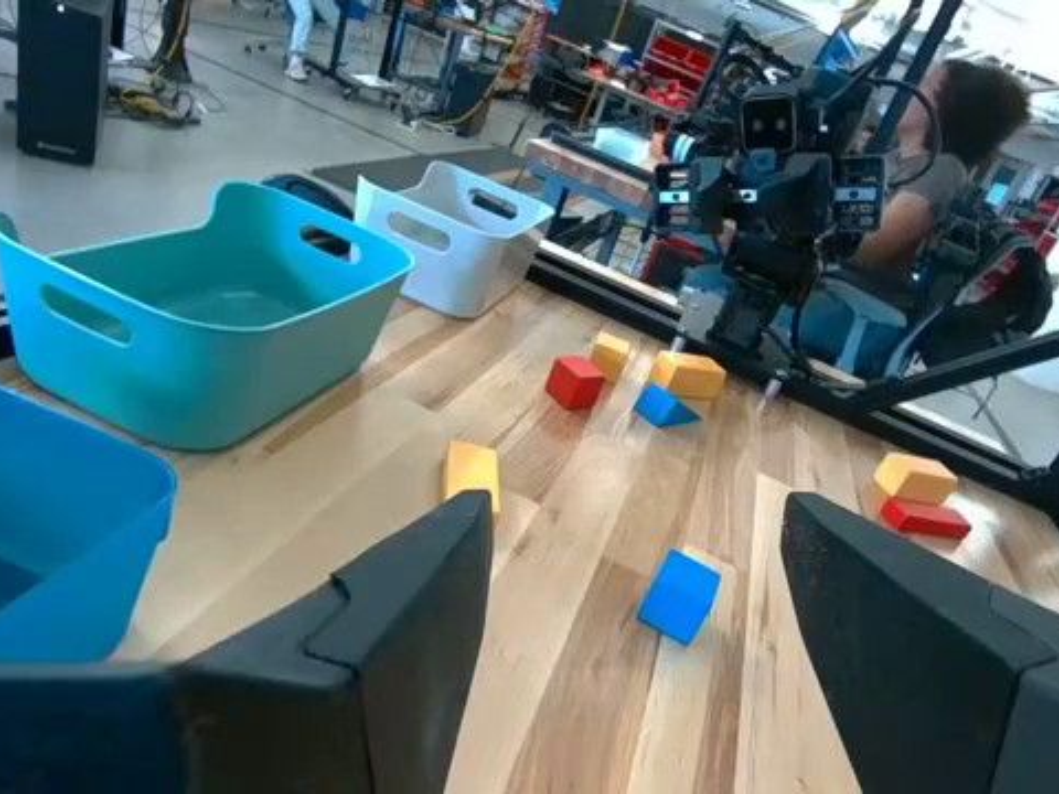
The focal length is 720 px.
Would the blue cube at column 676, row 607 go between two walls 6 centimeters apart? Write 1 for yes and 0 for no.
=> 1
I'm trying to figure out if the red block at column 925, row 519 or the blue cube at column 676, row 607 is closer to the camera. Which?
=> The blue cube.
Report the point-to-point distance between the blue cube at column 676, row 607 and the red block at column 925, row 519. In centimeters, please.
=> ~31.8 centimeters.
